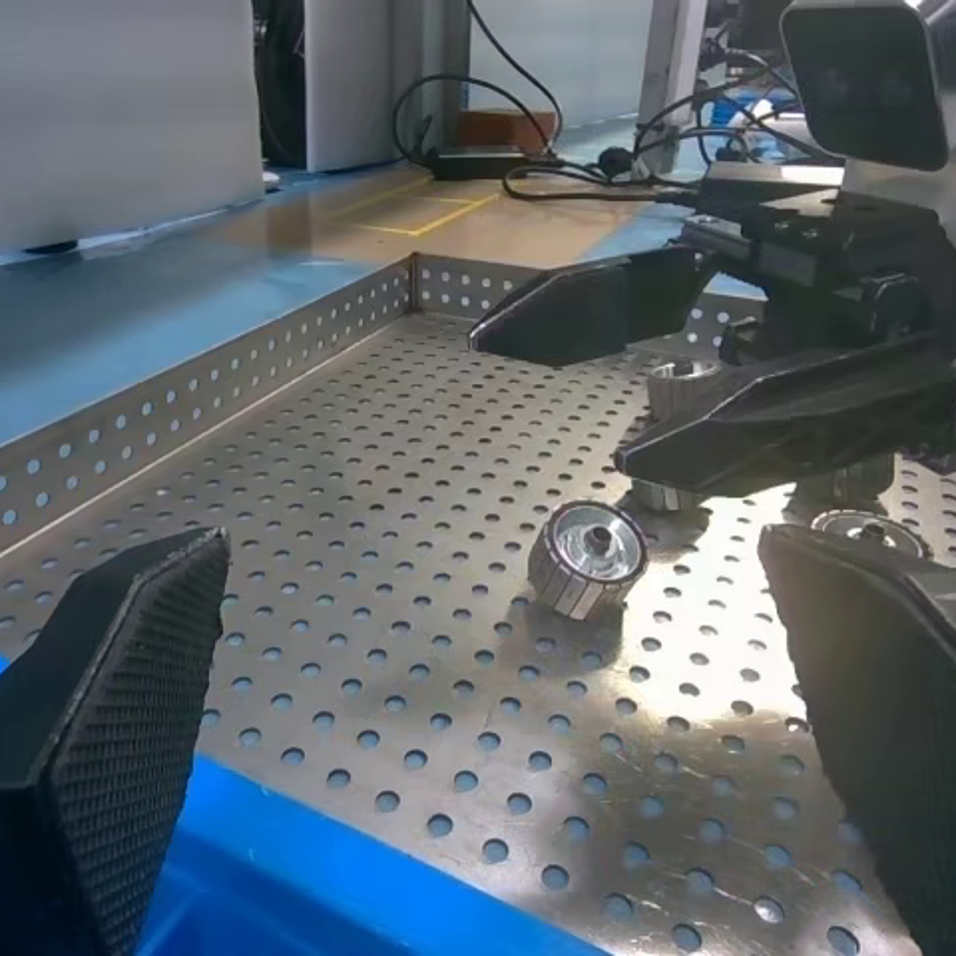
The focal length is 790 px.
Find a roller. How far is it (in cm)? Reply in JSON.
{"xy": [588, 560], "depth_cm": 25.5}
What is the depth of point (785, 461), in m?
0.170
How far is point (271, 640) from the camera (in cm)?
25.0
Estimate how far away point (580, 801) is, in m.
0.192
